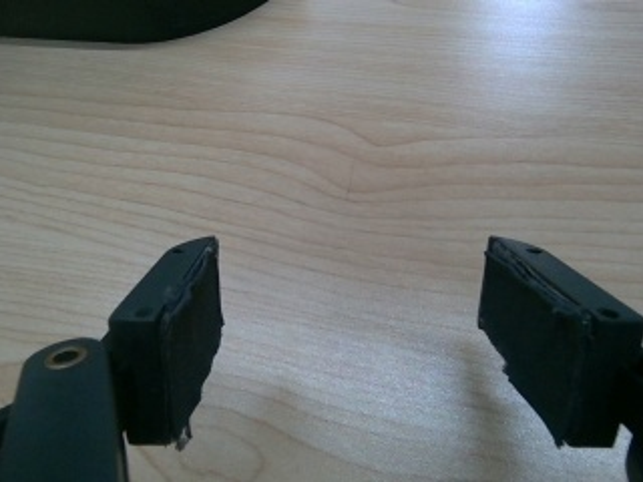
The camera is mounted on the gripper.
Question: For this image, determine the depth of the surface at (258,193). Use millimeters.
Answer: The camera is 168 mm from the surface at (258,193).

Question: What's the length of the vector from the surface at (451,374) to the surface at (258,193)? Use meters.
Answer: Around 0.094 m.

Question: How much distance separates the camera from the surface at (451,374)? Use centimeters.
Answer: About 12.0 cm from the camera.

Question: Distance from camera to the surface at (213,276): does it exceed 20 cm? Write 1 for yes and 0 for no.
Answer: 0

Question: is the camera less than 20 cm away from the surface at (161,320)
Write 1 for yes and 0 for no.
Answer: 1

